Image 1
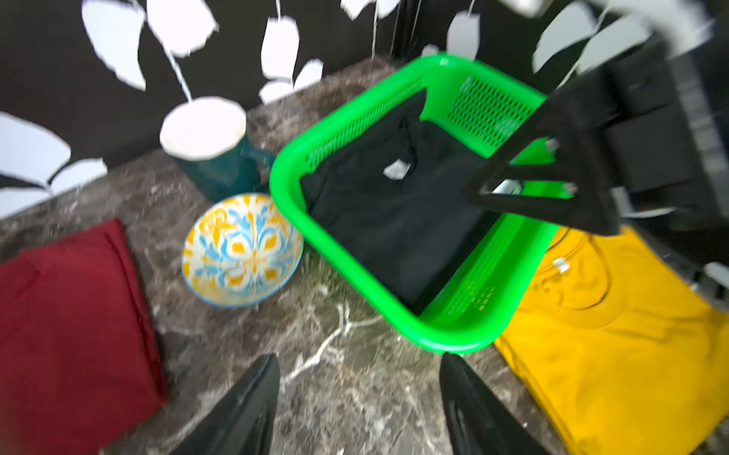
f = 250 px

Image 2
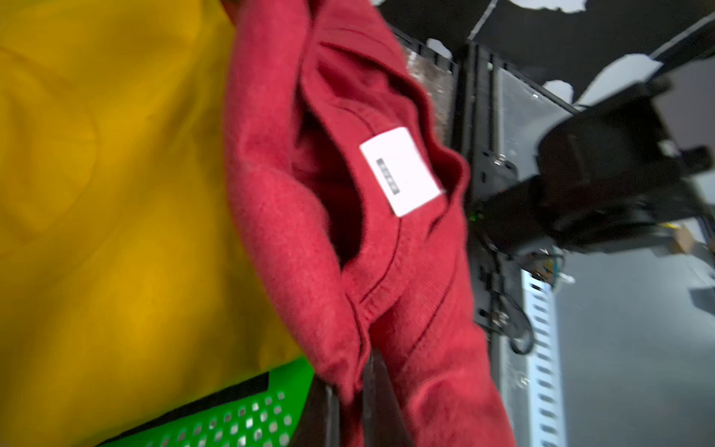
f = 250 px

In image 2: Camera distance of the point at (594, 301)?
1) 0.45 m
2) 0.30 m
2
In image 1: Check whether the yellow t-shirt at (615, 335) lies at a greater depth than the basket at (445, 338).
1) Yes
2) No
1
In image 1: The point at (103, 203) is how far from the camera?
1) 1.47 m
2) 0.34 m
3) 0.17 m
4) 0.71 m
2
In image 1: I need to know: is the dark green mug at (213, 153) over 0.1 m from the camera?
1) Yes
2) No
1
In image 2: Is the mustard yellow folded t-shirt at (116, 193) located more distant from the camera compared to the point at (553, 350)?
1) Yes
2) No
2
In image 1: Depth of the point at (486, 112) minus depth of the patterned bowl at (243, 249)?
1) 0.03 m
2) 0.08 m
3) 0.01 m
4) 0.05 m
2
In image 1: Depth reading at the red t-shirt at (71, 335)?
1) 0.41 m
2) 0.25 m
2
